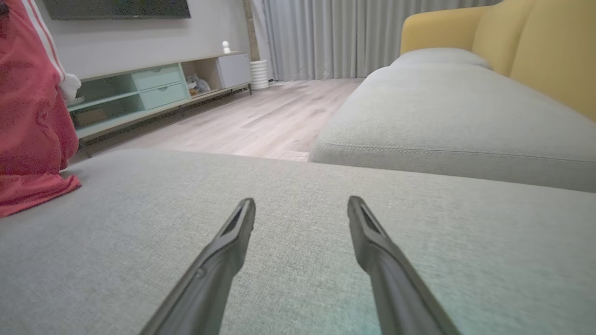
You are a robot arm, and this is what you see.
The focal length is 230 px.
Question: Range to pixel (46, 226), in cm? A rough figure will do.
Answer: About 22 cm

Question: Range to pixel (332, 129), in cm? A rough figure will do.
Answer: About 50 cm

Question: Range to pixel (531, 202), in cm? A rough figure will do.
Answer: About 18 cm

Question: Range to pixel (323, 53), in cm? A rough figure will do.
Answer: About 327 cm

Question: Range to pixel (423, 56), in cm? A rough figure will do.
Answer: About 158 cm

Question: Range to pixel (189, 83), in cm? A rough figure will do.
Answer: About 234 cm

